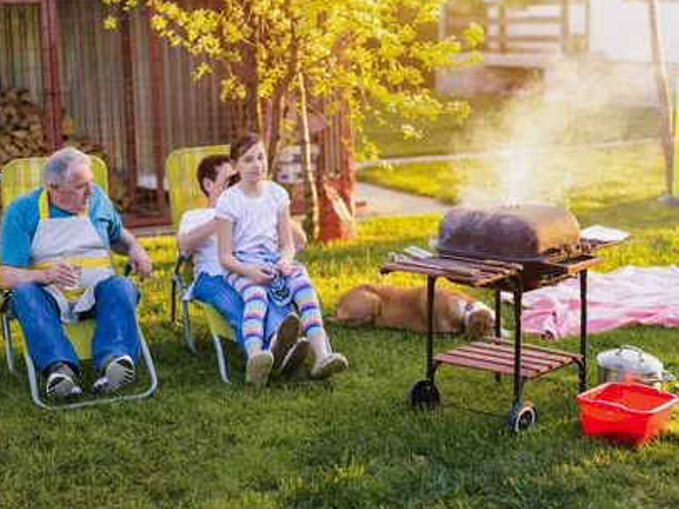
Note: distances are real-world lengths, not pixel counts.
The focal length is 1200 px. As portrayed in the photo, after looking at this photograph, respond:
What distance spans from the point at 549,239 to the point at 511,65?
17235mm

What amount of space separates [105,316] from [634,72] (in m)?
15.0

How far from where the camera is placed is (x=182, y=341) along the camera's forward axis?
6.43 metres

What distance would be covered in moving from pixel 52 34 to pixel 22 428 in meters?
5.11

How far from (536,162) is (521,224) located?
813 centimetres

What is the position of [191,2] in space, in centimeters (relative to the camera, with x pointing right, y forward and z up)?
(-128, 1024, 216)

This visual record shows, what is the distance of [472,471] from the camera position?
4367mm

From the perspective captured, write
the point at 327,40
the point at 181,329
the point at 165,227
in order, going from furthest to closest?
1. the point at 165,227
2. the point at 327,40
3. the point at 181,329

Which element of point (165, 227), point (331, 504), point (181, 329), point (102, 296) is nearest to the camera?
point (331, 504)

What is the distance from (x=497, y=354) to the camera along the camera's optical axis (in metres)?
5.24

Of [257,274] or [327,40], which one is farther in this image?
[327,40]

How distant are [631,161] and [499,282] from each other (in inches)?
333

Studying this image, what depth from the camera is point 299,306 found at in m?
5.77

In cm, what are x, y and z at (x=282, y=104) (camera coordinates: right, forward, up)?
(-40, 839, 106)

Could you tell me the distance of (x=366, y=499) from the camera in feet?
13.5

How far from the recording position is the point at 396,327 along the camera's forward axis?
21.4 feet

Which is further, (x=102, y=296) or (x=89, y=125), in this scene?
(x=89, y=125)

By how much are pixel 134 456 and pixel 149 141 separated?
7.02 m

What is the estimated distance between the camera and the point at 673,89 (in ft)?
60.2

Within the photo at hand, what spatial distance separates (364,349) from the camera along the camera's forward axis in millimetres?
6121

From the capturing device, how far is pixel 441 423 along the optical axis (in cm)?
490

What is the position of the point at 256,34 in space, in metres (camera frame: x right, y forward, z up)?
(-0.57, 8.15, 1.51)

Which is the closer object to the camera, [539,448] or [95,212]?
[539,448]
